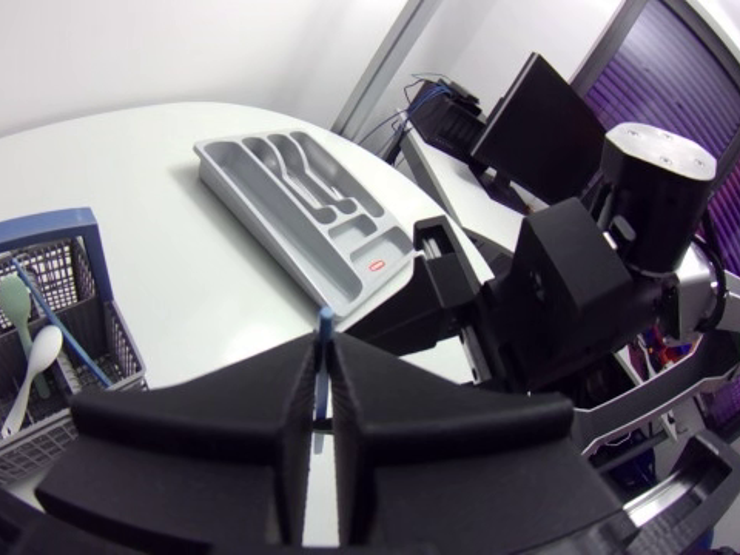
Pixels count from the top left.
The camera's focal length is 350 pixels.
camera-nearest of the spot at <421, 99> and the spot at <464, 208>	spot at <464, 208>
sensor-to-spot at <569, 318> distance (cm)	10.1
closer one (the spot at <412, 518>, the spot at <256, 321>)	spot at <412, 518>
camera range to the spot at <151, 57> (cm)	48.9
